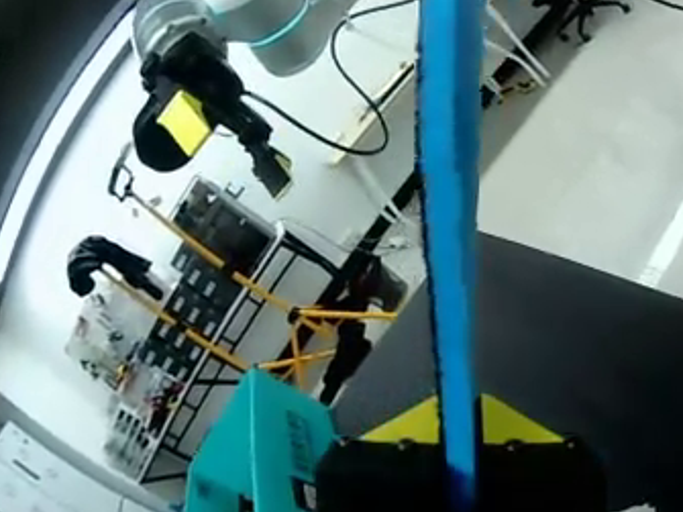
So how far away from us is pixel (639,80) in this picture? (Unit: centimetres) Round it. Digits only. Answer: 169
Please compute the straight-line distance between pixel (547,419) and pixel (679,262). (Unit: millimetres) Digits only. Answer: 1081
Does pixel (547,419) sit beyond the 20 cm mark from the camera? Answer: Yes
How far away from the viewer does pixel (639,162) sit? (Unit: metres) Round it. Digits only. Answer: 1.42
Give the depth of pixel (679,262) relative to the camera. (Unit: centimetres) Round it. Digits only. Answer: 101
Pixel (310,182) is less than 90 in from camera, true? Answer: No
